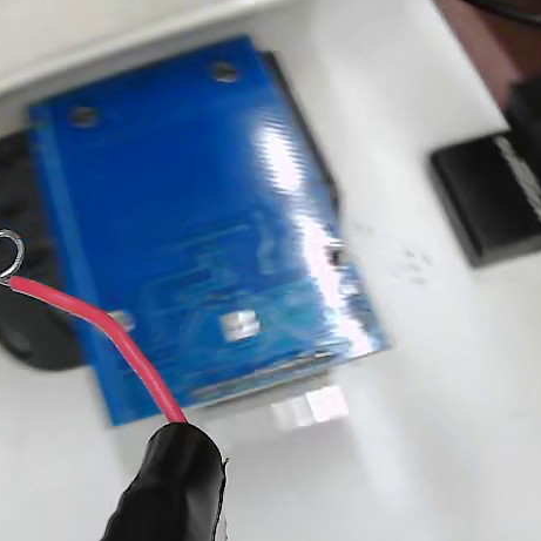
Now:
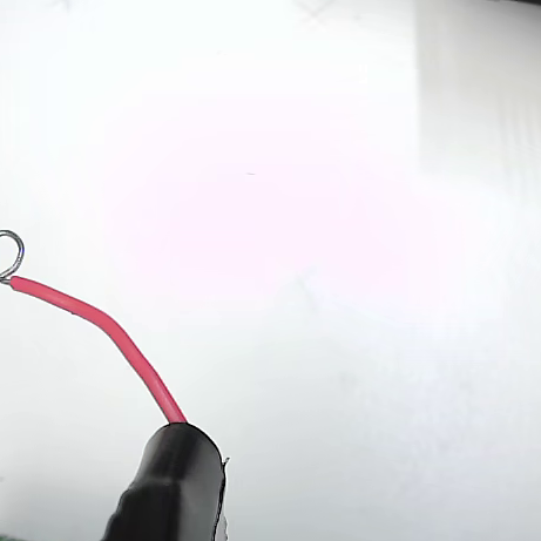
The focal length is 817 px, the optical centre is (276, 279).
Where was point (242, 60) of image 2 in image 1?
out of view
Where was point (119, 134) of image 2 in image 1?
out of view
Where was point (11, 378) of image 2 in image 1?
out of view
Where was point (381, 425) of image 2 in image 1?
out of view
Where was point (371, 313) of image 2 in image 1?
out of view
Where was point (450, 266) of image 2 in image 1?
out of view
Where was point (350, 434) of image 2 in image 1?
out of view
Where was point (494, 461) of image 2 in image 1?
out of view
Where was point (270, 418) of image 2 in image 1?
out of view
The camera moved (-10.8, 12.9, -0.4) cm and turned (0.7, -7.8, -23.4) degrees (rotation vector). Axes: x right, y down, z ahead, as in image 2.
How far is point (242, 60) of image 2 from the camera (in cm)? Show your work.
In image 1: out of view, so can't triangulate
Depth by eye ~ 30.6 cm
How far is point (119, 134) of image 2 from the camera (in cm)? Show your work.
In image 1: out of view, so can't triangulate
Depth by eye ~ 29.8 cm
